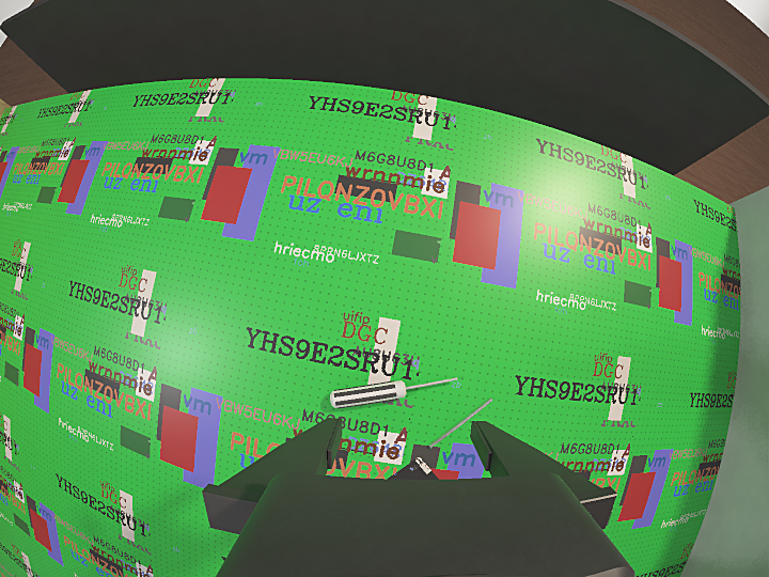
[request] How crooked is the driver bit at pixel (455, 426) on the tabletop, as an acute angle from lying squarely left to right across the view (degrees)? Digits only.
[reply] 36
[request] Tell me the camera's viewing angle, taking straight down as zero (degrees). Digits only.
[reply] 8
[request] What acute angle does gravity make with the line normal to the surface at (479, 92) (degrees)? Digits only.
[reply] 90
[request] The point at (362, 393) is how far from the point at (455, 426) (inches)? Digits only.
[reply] 4.2
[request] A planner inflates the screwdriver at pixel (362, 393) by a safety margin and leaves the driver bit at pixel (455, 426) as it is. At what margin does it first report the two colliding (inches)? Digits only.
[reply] 1.6
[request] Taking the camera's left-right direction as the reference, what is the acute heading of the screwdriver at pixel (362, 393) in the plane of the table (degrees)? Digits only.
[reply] 9
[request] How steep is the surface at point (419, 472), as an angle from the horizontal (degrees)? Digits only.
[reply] 0
